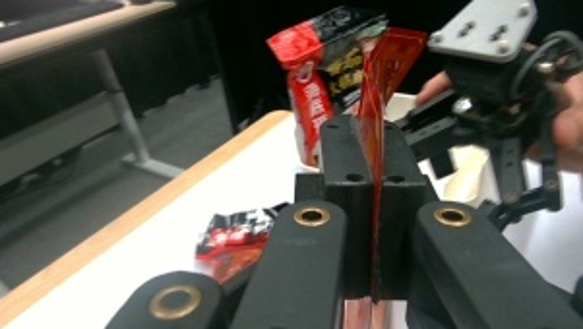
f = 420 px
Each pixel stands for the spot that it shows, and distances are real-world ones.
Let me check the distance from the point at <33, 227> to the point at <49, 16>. 33.7 in
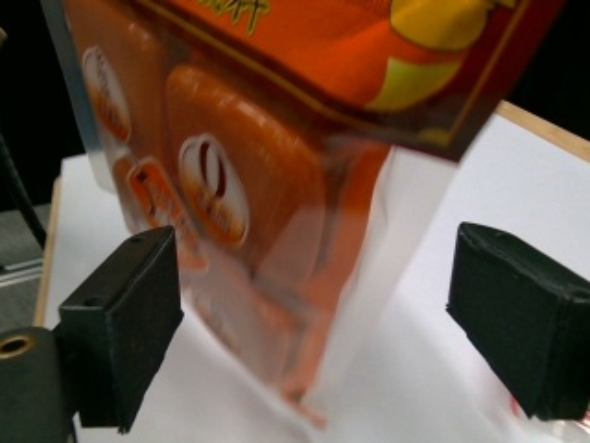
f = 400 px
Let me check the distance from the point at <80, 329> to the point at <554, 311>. 3.2 in
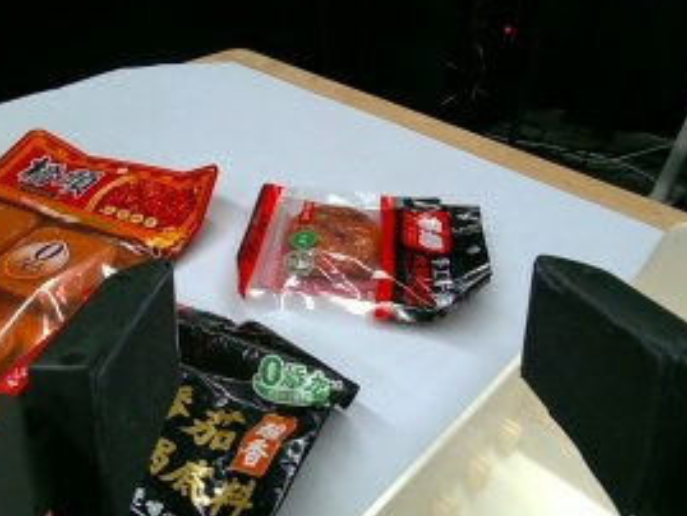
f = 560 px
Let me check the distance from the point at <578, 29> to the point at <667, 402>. 86.3 in
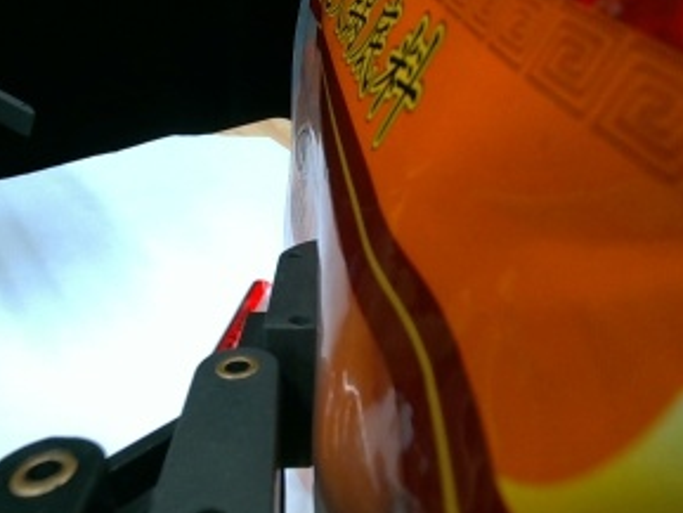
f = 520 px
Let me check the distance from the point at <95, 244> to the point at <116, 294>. 3.1 in
